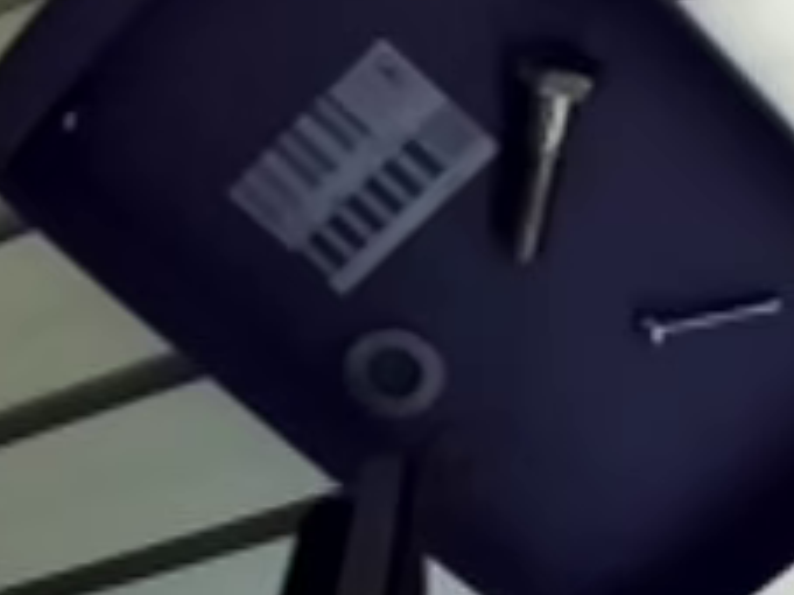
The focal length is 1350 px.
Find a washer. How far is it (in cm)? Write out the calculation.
Pixel: (400, 372)
Edge pixels: (344, 374), (445, 374)
Apparent size = 445 − 344 = 101 px
Physical size ≈ 2.4 cm
Distance from the camera = focal length × physical size / apparent size = 1350 × 2.4 / 101 = 32.1 cm
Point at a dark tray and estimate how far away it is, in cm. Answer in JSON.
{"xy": [617, 523], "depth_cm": 33.4}
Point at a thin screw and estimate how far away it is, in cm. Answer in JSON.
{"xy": [711, 320], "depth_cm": 30.6}
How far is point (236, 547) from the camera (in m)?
0.348
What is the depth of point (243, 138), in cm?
28.7
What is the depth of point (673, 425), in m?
0.323
